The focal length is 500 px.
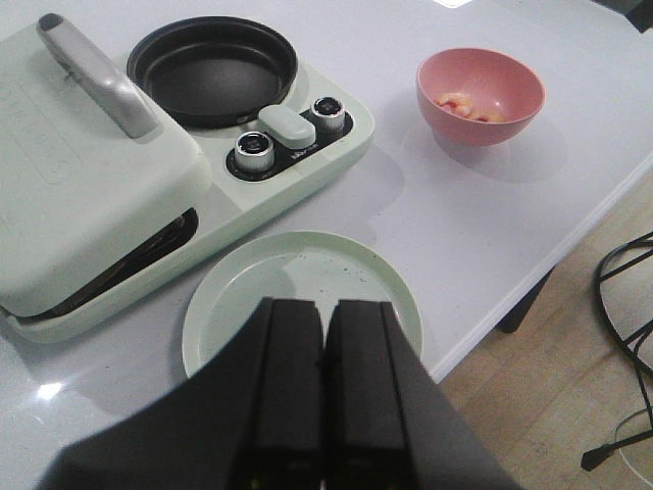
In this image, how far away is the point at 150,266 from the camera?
0.372m

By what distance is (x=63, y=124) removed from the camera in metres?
0.373

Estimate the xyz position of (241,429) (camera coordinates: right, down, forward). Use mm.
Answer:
(-12, 28, 69)

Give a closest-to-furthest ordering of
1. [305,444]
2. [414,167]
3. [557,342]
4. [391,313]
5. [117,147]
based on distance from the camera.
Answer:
[305,444], [391,313], [117,147], [414,167], [557,342]

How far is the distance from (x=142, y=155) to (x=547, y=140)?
1.439ft

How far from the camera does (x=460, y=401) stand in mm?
1216

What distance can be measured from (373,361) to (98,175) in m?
0.308

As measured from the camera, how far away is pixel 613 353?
1311 mm

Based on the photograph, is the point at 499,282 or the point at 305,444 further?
the point at 499,282

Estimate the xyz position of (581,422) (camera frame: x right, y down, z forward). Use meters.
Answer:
(0.601, 0.473, 1.196)

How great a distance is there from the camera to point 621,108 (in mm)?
612

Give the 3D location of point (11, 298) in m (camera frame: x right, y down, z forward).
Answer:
(-0.194, 0.047, 0.310)

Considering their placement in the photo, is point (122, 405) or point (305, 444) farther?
point (122, 405)

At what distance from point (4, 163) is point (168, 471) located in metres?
0.371

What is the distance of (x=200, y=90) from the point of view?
51.7cm

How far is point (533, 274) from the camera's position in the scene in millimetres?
452

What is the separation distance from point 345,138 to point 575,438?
3.509 ft

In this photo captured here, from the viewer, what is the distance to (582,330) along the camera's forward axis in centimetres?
135.1

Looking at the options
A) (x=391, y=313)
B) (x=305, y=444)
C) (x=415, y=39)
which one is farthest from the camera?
(x=415, y=39)

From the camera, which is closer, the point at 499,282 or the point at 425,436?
the point at 425,436

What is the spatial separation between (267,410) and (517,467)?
1247 millimetres

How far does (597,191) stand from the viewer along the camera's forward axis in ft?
1.709

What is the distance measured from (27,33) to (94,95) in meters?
0.147
